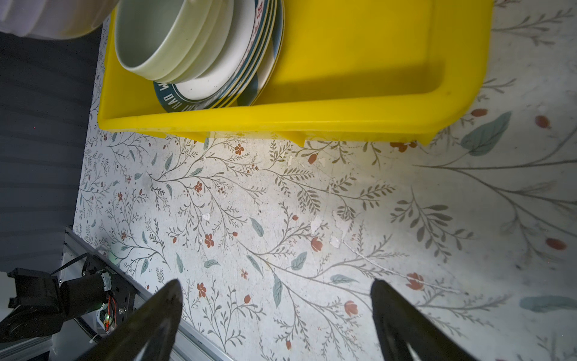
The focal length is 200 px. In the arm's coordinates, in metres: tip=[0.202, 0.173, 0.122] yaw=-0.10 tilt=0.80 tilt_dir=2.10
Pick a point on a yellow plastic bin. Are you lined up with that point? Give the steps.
Yellow plastic bin: pixel (379, 73)
Where the gripper would land, going straight down: (337, 250)
Offset right in the image ≈ 0.047 m
Offset up in the image ≈ 0.145 m
Image right, in the arm's axes = (cos(yaw), sin(yaw)) = (cos(-0.10), sin(-0.10)) = (0.995, -0.100)
Image up, in the arm's axes = (-sin(yaw), cos(yaw)) = (0.100, 0.995)
Move = offset right × image right + offset up × image up = 0.047 × (0.995, -0.100) + 0.145 × (0.100, 0.995) = (0.061, 0.140) m
Target = tip + move = (0.202, 0.173) + (0.061, 0.140) = (0.263, 0.313) m
Distance to move = √(0.061² + 0.140²) = 0.153 m
Lined up (within 0.02 m)? 0.153 ≥ 0.02, so no
